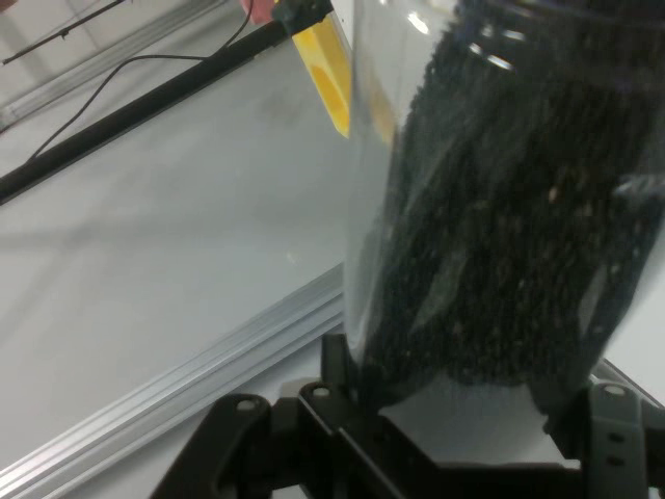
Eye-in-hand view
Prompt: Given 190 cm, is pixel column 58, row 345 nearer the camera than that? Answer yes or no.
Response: Yes

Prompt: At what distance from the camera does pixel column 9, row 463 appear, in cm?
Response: About 93.4 cm

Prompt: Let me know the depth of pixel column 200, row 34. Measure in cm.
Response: About 165.0 cm

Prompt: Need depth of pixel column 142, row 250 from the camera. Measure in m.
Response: About 1.227 m

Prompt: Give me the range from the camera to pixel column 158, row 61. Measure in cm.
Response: About 162.0 cm

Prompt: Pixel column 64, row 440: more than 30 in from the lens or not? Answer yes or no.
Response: Yes

